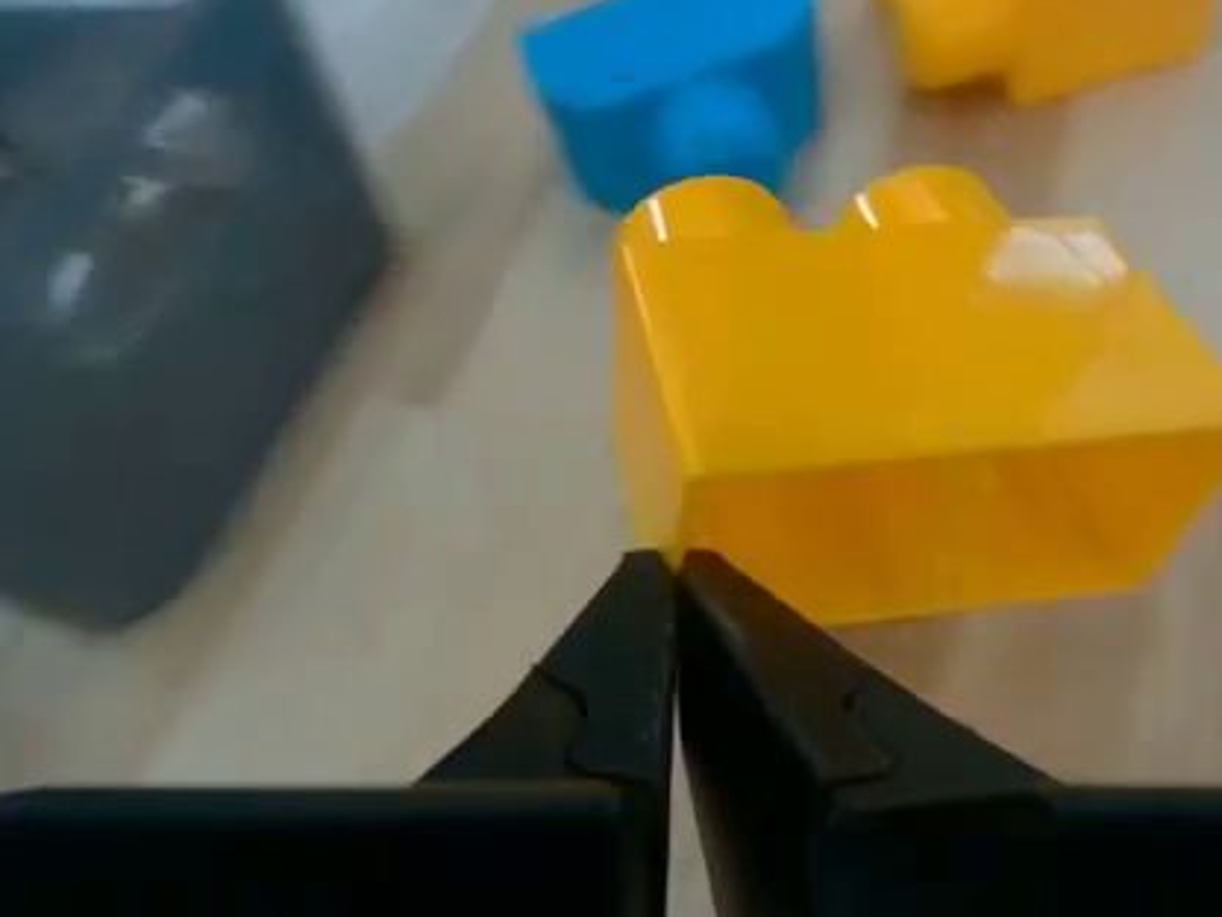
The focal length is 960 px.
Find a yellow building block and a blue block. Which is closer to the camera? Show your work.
Yellow building block: at (915, 398), depth ~ 11.4 cm
Blue block: at (682, 74), depth ~ 19.2 cm
Compare the depths: 11.4 < 19.2
Closer to the camera: yellow building block
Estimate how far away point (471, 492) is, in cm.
18.9
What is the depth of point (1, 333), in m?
0.145
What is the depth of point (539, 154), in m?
0.241
